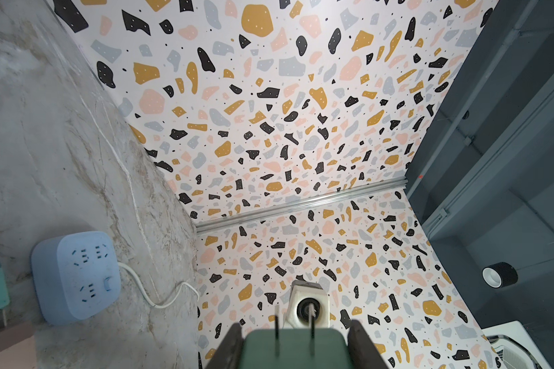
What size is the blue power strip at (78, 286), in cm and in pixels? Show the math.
Physical span ≈ 9.4 cm
Edges: (67, 234), (85, 318)
Span in the image = √((85 − 67)² + (318 − 234)²) = 86 px
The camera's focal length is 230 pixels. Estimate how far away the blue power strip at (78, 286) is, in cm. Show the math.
Depth = focal length × physical span / span in the image = 230 × 9.4 / 86 = 25.1 cm
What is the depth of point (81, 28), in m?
0.41
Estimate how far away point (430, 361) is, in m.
0.75
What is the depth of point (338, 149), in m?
0.83
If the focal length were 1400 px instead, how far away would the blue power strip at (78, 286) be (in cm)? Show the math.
Depth = focal length × physical span / span in the image = 1400 × 9.4 / 86 = 153.0 cm
